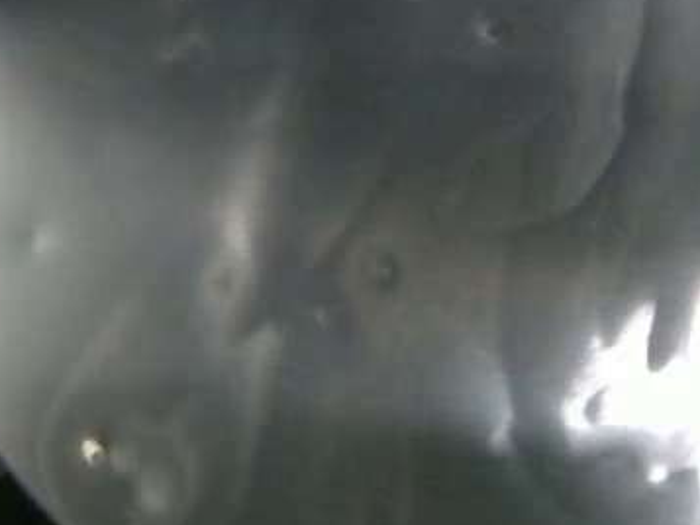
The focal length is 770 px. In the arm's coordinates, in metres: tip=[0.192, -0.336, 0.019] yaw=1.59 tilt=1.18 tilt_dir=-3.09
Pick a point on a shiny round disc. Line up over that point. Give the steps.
Shiny round disc: at (446, 169)
Where the gripper would land: (454, 336)
Error right in the image ~ 0.007 m
Error up in the image ~ -0.003 m
Image right, in the arm's axes = (cos(yaw), sin(yaw)) = (cos(1.59), sin(1.59)) = (-0.019, 1.000)
Image up, in the arm's axes = (-sin(yaw), cos(yaw)) = (-1.000, -0.019)
Move = error right * image right + error up * image up = 0.007 * (-0.019, 1.000) + (-0.003) * (-1.000, -0.019) = (0.003, 0.007) m
New position = tip + move = (0.192, -0.336) + (0.003, 0.007) = (0.195, -0.329) m
Length of the move = sqrt(0.003**2 + 0.007**2) = 0.008 m
Already lined up (within 0.02 m)? 0.008 < 0.02, so yes
